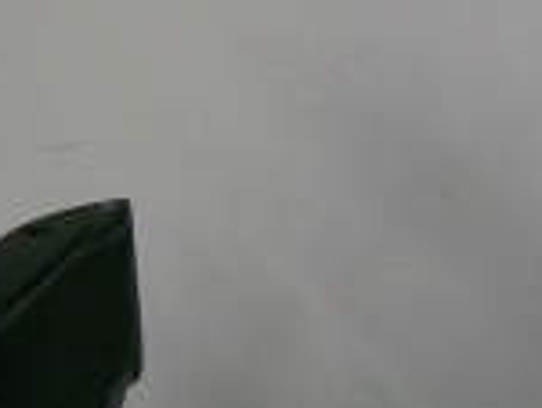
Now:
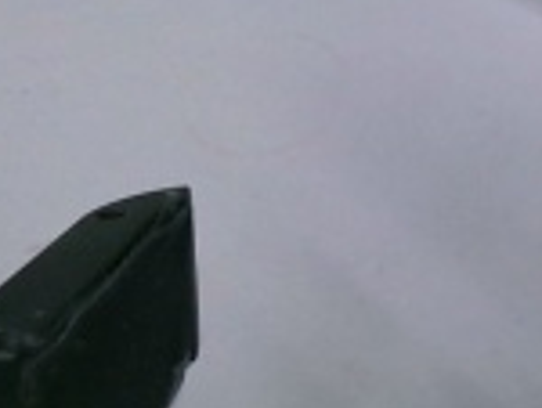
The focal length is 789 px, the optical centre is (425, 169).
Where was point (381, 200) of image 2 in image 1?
[436, 118]
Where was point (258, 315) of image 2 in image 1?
[302, 228]
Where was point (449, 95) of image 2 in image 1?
[511, 18]
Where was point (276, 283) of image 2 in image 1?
[322, 196]
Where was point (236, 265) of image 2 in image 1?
[279, 174]
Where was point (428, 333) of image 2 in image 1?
[486, 258]
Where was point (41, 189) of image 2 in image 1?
[67, 83]
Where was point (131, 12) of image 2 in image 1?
out of view
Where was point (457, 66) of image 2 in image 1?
out of view
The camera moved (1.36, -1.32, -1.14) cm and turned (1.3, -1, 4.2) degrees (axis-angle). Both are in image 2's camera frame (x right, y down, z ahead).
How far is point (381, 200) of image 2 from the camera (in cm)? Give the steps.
Same point in image 1: (436, 118)
Lens distortion: small
Corrected for the turn = (436, 118) rotated by (-1.3, 1, -4.2) degrees = (447, 135)
Parallax in x = 447 - 381 = 66 px
Pixels from centre = 447 - 425 = 22 px
Depth = (focal length * move right - pixels from centre * move ahead) / parallax = (789 * 1.36 - 22 * (-1.14)) / 66 = (1073.04 - (-25.08)) / 66 = 1098.12 / 66 = 16.6 cm
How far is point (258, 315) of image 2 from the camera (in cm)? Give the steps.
Same point in image 1: (302, 228)
Lens distortion: small
Corrected for the turn = (302, 228) rotated by (-1.3, 1, -4.2) degrees = (321, 254)
Parallax in x = 321 - 258 = 63 px
Pixels from centre = 321 - 425 = -104 px
Depth = (focal length * move right - pixels from centre * move ahead) / parallax = (789 * 1.36 - (-104) * (-1.14)) / 63 = (1073.04 - 118.56) / 63 = 954.48 / 63 = 15.2 cm
